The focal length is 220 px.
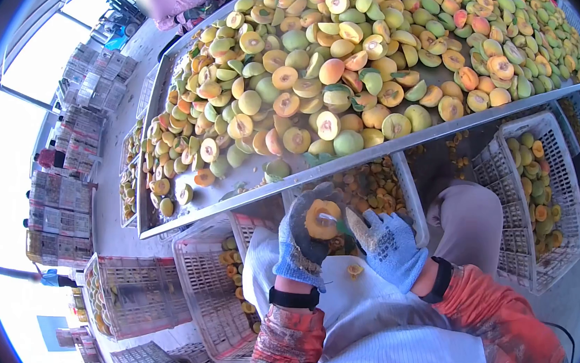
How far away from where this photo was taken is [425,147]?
2.439ft

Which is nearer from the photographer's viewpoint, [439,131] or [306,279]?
[306,279]

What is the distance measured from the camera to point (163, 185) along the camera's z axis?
66.6cm

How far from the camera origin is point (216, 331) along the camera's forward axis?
675 millimetres

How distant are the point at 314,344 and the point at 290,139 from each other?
0.395 metres

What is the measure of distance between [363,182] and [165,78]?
1168 millimetres

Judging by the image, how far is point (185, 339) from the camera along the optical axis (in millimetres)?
1067

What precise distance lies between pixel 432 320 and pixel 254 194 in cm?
43.5

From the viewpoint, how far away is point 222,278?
0.877 meters

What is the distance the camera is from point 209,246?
915 millimetres

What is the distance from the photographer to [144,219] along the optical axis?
0.716 metres

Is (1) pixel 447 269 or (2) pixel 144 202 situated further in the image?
(2) pixel 144 202

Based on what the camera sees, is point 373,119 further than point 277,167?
No

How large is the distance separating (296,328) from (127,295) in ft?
2.527

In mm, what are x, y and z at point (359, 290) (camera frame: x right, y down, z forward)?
(150, 235, 404)

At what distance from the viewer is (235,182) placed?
21.49 inches

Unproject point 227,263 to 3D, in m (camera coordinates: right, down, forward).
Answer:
(-0.297, 0.377, 0.917)

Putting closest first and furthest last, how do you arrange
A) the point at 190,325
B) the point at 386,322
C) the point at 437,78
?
the point at 386,322, the point at 437,78, the point at 190,325

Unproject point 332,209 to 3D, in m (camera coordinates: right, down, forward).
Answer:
(0.064, 0.042, 0.314)

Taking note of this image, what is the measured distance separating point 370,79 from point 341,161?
18.0 centimetres

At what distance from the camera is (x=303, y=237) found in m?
0.281

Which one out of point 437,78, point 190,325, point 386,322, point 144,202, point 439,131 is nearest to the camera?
point 386,322

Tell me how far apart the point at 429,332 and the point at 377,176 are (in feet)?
1.727
